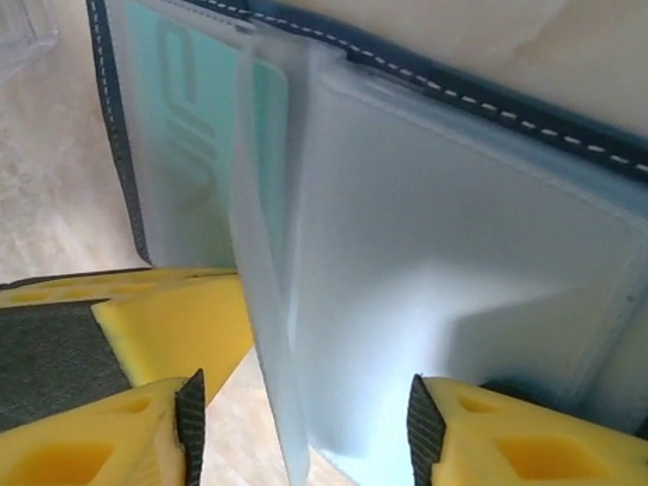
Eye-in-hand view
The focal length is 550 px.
To line up with the navy-blue bifold card holder at x=415, y=217, the gripper should sidestep right.
From the jaws, the teal credit card is off to the left as seen in the photo.
Looking at the image, the teal credit card is positioned relative to the navy-blue bifold card holder at x=415, y=217 in this vertical direction: up.
